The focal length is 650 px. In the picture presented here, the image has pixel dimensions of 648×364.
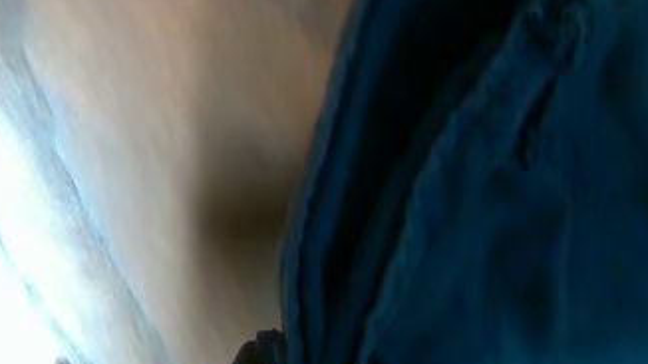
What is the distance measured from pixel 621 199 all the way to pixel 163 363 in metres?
0.105

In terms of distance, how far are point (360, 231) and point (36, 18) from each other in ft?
0.254

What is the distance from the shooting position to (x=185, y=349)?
5.66 inches

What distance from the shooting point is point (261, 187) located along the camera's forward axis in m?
0.141

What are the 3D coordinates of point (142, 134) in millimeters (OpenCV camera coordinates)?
(-38, -10, 134)

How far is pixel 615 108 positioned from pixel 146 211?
101 mm

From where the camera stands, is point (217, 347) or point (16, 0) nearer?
point (16, 0)

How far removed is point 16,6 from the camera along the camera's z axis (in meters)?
0.124

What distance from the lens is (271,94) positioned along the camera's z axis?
0.453ft

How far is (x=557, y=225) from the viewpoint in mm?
140

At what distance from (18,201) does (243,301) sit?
0.170 ft

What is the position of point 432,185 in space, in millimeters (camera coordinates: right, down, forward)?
(22, 1, 132)

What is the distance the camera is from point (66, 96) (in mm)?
129

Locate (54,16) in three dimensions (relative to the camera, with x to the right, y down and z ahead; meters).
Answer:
(-0.054, -0.033, 0.126)

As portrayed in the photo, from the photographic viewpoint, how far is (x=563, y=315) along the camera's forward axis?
14.4cm

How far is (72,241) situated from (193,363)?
38mm

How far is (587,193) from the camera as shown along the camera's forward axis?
13.9 cm

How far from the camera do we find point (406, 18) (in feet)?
0.424
